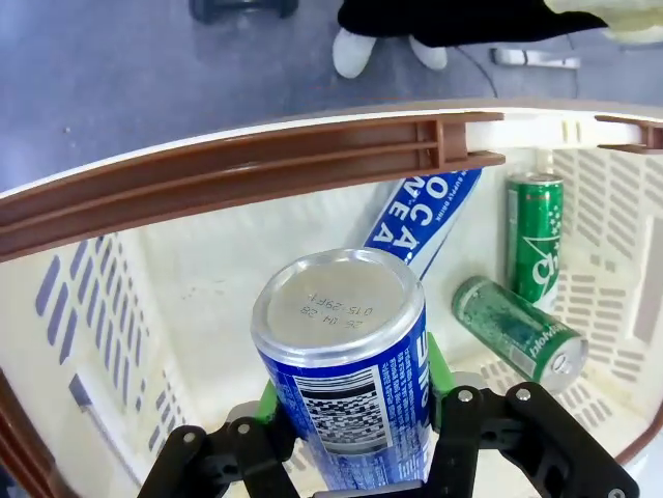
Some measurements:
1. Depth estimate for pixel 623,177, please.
Roughly 229 mm
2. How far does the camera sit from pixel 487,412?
Roughly 96 mm
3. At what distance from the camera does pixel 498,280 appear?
Roughly 348 mm
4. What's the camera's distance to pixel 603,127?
Roughly 98 mm
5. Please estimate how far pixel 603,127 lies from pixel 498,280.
Roughly 269 mm
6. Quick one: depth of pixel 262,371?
Roughly 308 mm
